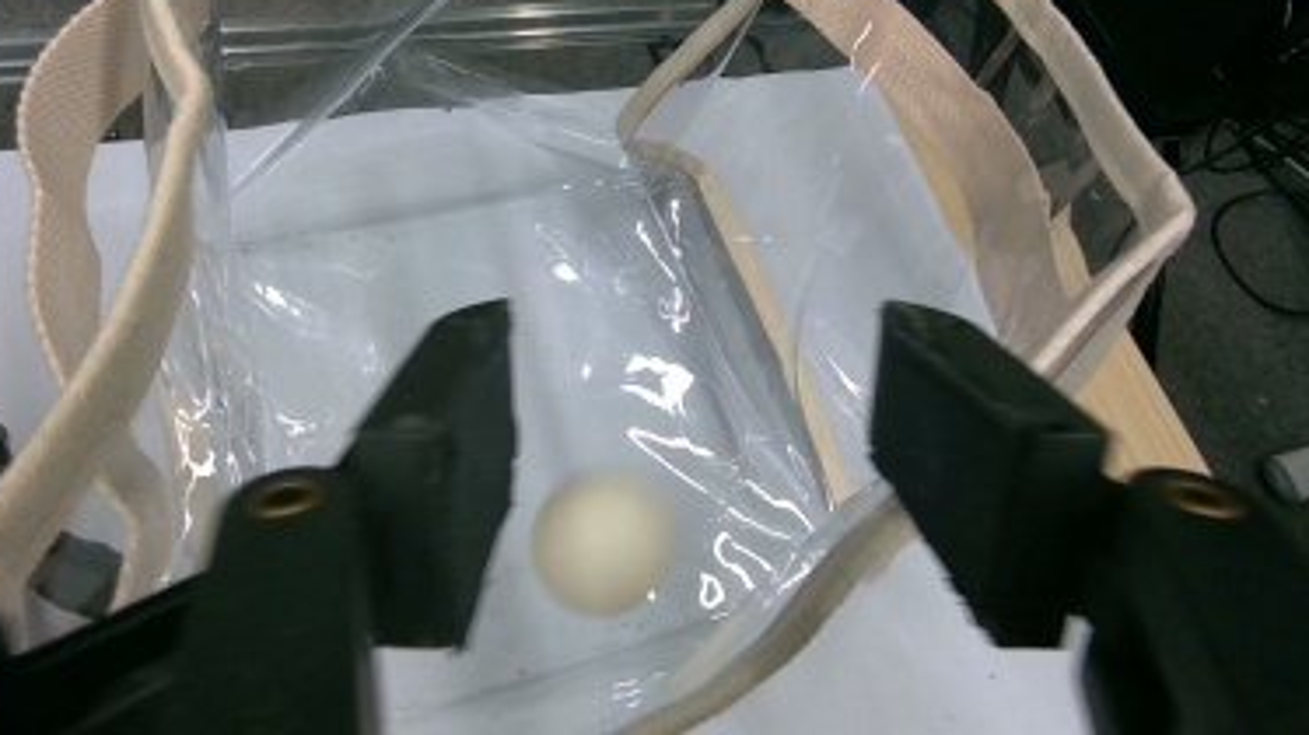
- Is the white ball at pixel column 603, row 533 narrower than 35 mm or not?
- No
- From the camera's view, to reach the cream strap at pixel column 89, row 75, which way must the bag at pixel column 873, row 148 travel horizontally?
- Left
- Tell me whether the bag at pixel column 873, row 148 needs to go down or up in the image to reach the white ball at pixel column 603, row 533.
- Down
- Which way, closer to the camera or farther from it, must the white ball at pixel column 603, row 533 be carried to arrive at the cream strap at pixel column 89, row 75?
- Closer
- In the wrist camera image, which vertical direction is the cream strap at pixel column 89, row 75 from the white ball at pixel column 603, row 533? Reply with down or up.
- Up
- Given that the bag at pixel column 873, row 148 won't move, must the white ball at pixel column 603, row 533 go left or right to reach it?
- Right
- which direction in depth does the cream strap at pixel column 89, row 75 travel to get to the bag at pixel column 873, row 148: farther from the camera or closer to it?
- Farther
